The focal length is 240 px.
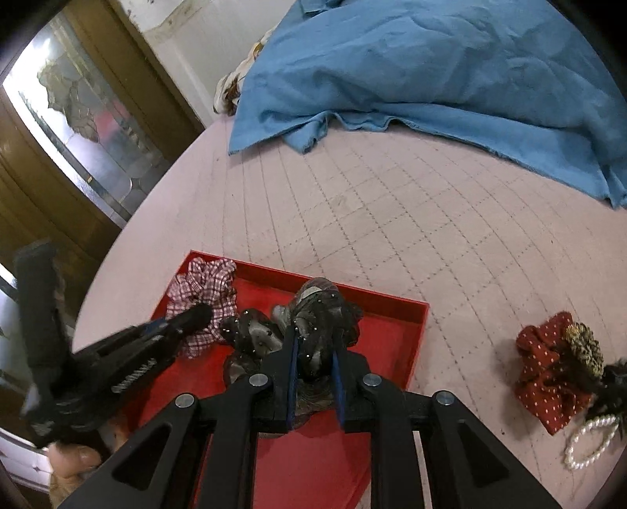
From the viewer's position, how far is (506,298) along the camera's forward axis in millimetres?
145

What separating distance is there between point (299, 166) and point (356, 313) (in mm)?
259

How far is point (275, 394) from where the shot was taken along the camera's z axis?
6.9cm

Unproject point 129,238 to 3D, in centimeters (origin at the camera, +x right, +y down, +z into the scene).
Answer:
(-40.1, -7.0, 42.6)

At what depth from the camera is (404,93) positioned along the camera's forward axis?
0.261 metres

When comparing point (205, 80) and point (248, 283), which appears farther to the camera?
point (205, 80)

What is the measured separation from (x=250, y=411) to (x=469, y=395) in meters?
0.150

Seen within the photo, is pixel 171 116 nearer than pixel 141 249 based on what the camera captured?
No

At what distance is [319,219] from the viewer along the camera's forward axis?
0.826ft

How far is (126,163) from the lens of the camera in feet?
2.192

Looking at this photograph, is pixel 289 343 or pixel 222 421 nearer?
pixel 222 421

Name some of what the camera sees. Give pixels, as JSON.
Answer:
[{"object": "pearl bracelet", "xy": [592, 443]}, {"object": "red dotted scrunchie", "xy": [545, 372]}]

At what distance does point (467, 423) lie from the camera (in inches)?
1.91

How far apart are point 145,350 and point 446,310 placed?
7.93 inches

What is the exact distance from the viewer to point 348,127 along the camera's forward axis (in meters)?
0.336

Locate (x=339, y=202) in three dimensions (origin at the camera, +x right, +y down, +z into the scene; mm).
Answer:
(33, -74, 256)

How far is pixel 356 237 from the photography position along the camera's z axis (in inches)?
8.81

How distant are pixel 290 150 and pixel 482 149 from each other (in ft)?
0.955
